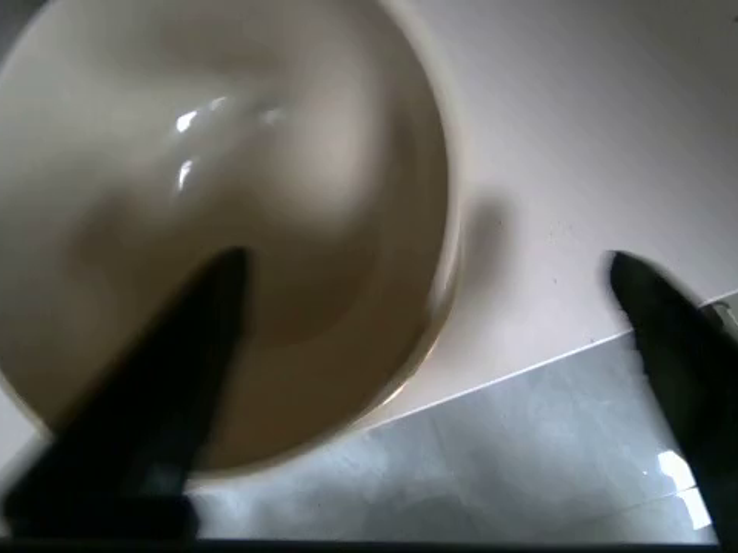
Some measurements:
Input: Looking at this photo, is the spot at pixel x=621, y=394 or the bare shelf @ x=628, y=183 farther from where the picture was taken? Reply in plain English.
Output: The spot at pixel x=621, y=394 is further.
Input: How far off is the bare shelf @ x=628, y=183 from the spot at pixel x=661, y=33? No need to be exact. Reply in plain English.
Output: About 6 cm.
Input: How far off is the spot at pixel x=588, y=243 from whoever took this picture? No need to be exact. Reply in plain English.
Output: About 18 cm.
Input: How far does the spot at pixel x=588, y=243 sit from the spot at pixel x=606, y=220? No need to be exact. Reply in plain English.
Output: Around 1 cm.
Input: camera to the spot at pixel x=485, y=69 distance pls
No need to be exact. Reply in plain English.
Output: It's 20 cm away.
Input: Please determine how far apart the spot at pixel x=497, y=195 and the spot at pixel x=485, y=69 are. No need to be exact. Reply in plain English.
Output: About 5 cm.
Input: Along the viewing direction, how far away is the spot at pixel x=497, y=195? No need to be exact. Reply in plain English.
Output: 19 cm or so.
